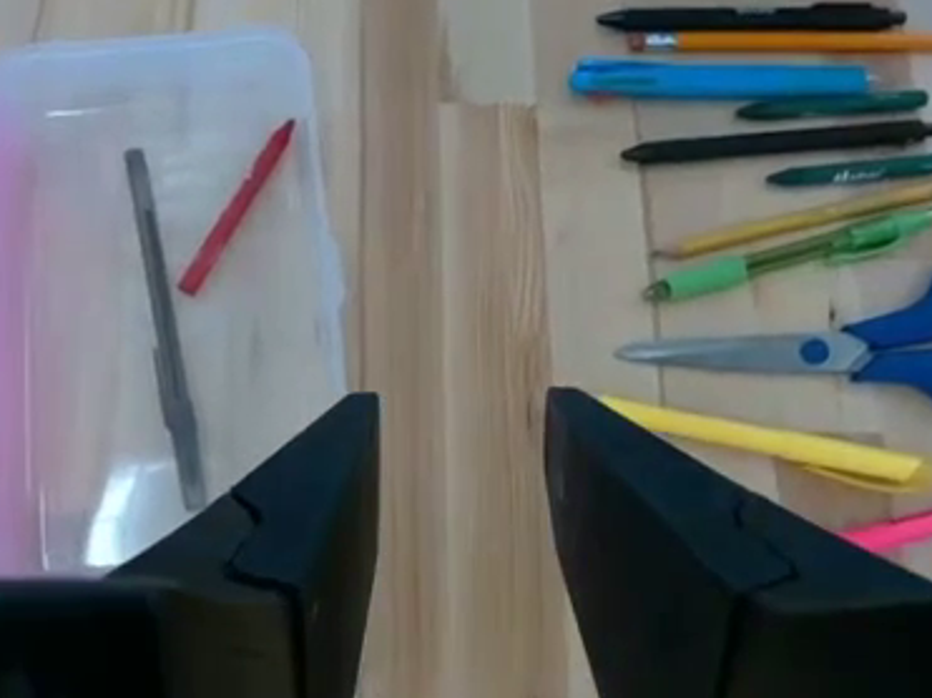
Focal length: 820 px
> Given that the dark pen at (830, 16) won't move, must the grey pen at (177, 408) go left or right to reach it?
right
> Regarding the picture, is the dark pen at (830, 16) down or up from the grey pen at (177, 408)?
up
